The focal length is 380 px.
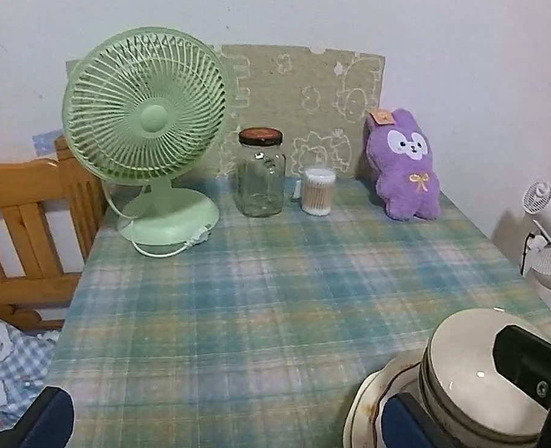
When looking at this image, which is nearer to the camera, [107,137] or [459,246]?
[107,137]

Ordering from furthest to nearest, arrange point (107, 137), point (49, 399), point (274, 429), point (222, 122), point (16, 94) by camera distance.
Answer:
point (16, 94) → point (222, 122) → point (107, 137) → point (274, 429) → point (49, 399)

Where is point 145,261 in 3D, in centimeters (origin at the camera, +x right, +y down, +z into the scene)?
(-18.5, 5.1, 51.0)

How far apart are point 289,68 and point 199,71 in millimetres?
271

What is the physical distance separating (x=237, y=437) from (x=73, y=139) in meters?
0.383

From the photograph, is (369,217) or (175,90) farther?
(369,217)

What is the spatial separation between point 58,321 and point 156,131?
66.0 centimetres

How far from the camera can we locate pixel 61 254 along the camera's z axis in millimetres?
728

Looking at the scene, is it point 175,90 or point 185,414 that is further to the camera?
point 175,90

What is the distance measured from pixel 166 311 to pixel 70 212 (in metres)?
0.380

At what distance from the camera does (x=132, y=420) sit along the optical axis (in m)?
0.293

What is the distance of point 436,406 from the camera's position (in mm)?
207

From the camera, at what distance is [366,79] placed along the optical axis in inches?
26.77

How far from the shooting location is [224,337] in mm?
396

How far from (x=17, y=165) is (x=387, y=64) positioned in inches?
29.24

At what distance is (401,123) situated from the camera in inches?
27.03

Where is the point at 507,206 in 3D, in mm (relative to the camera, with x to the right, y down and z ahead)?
(643, -74, 893)

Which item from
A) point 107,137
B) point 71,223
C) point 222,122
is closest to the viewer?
point 107,137

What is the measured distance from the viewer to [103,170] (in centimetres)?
44.4

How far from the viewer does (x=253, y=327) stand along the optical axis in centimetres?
41.4

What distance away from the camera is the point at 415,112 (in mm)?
728

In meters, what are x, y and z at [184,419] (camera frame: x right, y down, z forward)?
(-0.081, 0.178, 0.302)

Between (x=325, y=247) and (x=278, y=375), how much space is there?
0.250 metres
